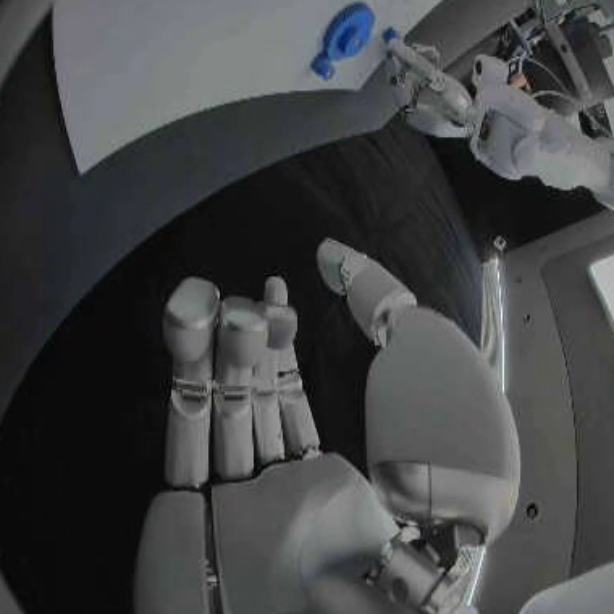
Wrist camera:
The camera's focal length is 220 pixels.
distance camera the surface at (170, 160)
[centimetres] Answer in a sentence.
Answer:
The z-distance from the camera to the surface at (170, 160) is 17.0 centimeters.
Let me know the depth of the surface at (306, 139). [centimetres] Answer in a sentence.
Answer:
The surface at (306, 139) sits 38.0 centimeters from the camera.
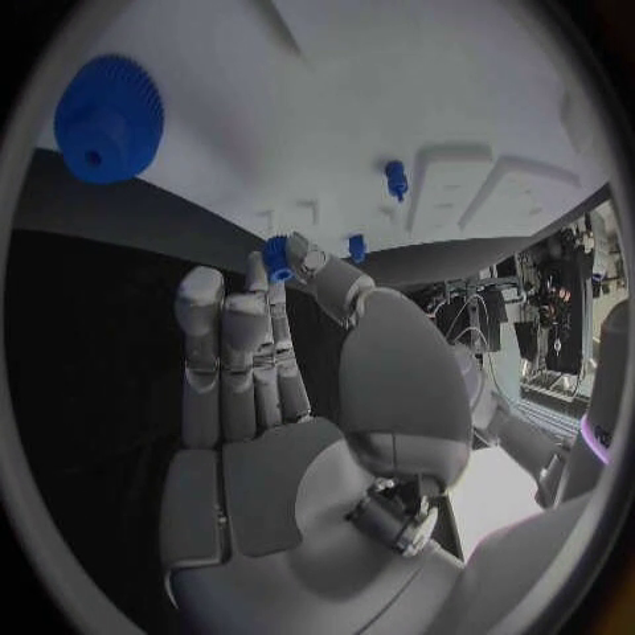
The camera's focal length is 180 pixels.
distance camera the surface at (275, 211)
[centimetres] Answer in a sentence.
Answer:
The z-distance from the camera to the surface at (275, 211) is 14.7 centimeters.
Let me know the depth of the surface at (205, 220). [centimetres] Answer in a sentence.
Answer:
The surface at (205, 220) sits 14.6 centimeters from the camera.
